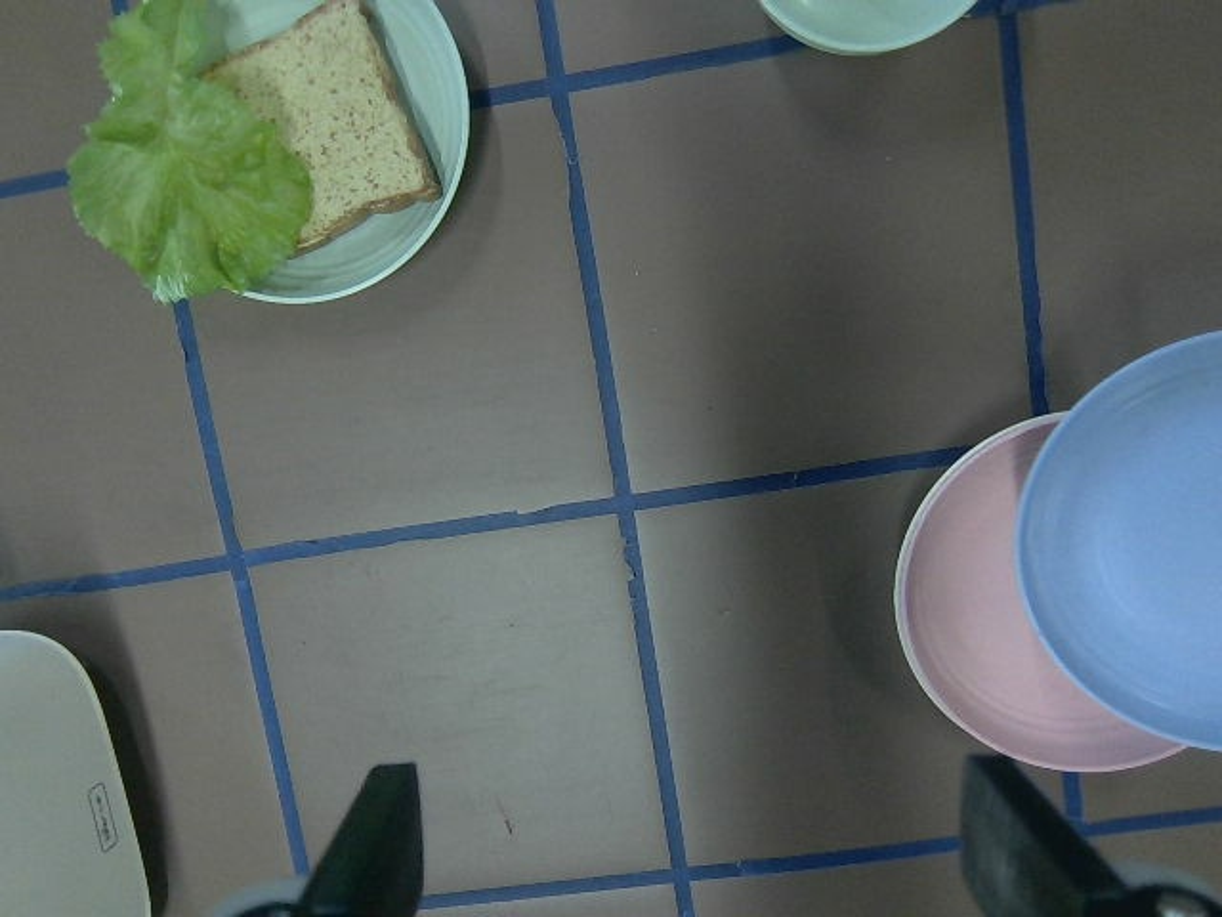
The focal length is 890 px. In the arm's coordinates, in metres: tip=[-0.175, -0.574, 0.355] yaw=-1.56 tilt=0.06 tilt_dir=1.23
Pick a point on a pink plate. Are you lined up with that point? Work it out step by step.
Pink plate: pixel (978, 658)
Where the gripper would land: (678, 502)
Error right in the image ≈ 0.173 m
Error up in the image ≈ -0.093 m
Image right, in the arm's axes = (cos(yaw), sin(yaw)) = (cos(-1.56), sin(-1.56)) = (0.011, -1.000)
Image up, in the arm's axes = (-sin(yaw), cos(yaw)) = (1.000, 0.011)
Move = error right × image right + error up × image up = 0.173 × (0.011, -1.000) + (-0.093) × (1.000, 0.011) = (-0.091, -0.174) m
Goal = tip + move = (-0.175, -0.574) + (-0.091, -0.174) = (-0.266, -0.748) m
Length of the move = √((-0.091)² + (-0.174)²) = 0.196 m
Lined up (within 0.02 m)? 0.196 ≥ 0.02, so no
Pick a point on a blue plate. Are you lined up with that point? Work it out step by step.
Blue plate: pixel (1117, 549)
Where the gripper would land: (678, 502)
Error right in the image ≈ 0.249 m
Error up in the image ≈ -0.029 m
Image right, in the arm's axes = (cos(yaw), sin(yaw)) = (cos(-1.56), sin(-1.56)) = (0.011, -1.000)
Image up, in the arm's axes = (-sin(yaw), cos(yaw)) = (1.000, 0.011)
Move = error right × image right + error up × image up = 0.249 × (0.011, -1.000) + (-0.029) × (1.000, 0.011) = (-0.026, -0.249) m
Goal = tip + move = (-0.175, -0.574) + (-0.026, -0.249) = (-0.201, -0.823) m
Length of the move = √((-0.026)² + (-0.249)²) = 0.250 m
Lined up (within 0.02 m)? 0.250 ≥ 0.02, so no
